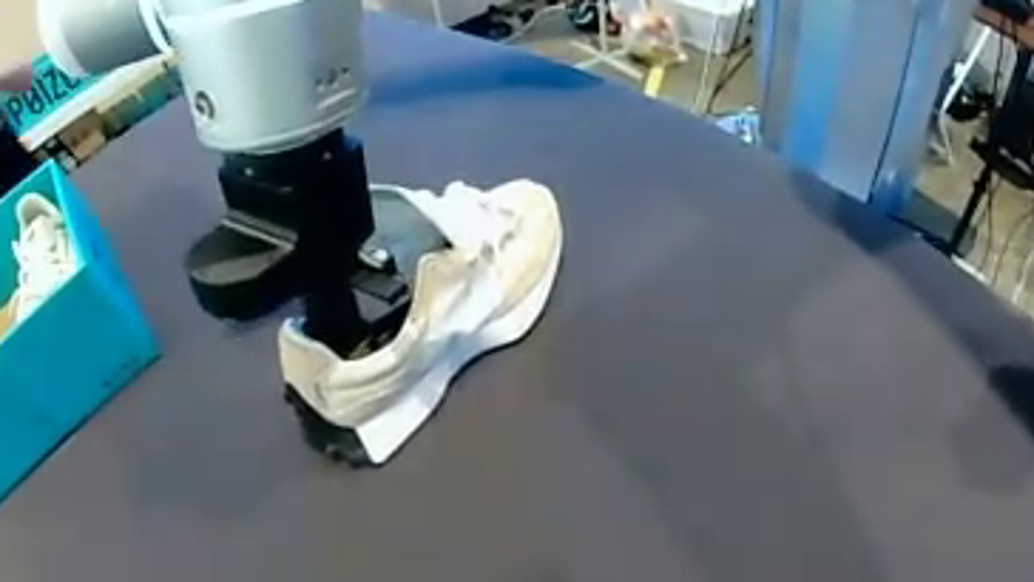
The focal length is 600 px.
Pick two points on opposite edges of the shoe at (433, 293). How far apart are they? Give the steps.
True span ≈ 27.9 cm
Edge pixels: (315, 443), (521, 182)
Span in pixels = √((521 − 315)² + (443 − 182)²) = 333 px
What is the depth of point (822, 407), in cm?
41.5
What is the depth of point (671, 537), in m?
0.383
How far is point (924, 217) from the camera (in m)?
1.511
